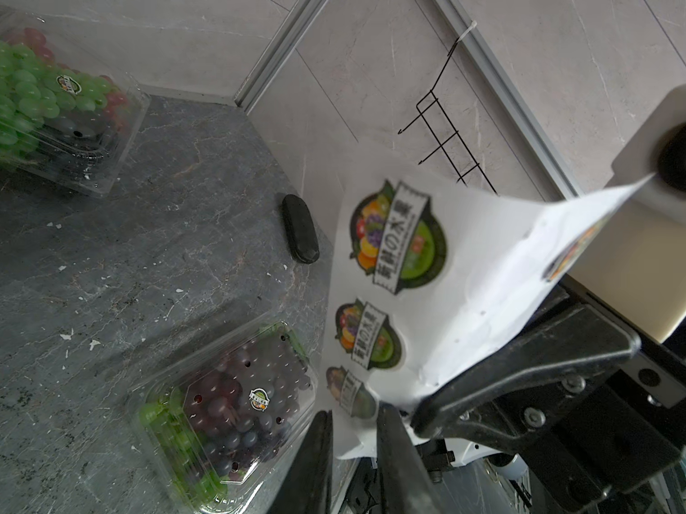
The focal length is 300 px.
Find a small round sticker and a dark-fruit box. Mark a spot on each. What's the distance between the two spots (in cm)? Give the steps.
Small round sticker: pixel (259, 399), depth ≈ 34.1 cm
Dark-fruit box: pixel (223, 410), depth ≈ 31.9 cm
Offset across the image ≈ 3.1 cm
Depth offset = 34.1 - 31.9 = 2.2 cm
Straight-line distance = √(offset across the image² + depth offset²) = √(3.1² + 2.2²) = 3.8 cm
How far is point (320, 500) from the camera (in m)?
0.066
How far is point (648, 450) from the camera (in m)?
0.109
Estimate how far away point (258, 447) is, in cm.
33.4
